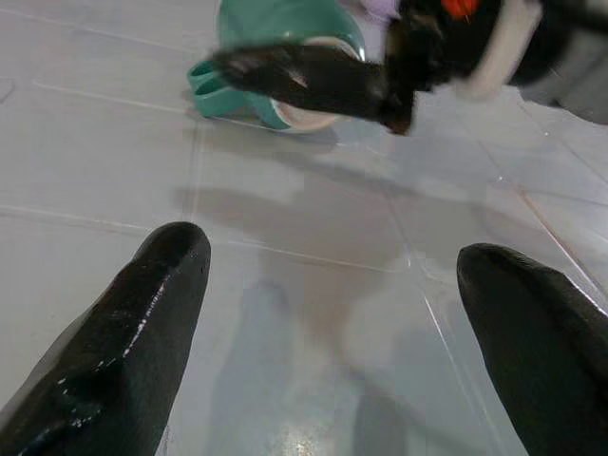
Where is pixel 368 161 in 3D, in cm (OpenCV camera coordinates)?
(4.1, -4.4, 25.2)

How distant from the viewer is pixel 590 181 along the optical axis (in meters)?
0.304

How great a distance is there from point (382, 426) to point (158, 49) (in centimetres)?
31.4

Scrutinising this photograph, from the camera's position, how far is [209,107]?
24.1 cm

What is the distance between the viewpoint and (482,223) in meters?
0.229

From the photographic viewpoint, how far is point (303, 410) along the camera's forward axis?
0.125 m

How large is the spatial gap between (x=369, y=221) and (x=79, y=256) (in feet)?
0.445

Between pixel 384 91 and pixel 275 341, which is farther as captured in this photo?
pixel 384 91

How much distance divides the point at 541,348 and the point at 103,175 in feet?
0.627

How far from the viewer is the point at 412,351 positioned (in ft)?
0.495

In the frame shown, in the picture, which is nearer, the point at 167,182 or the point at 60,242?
the point at 60,242

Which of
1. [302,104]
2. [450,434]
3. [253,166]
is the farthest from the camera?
[253,166]

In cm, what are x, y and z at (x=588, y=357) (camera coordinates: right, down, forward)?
(4.5, 2.1, 6.0)

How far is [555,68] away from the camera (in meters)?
0.158

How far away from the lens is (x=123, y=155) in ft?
0.664

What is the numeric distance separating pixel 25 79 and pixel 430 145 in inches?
10.83

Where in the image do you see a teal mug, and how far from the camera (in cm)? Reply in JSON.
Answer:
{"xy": [275, 28], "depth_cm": 22.4}

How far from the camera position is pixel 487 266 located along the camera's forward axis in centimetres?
9.0
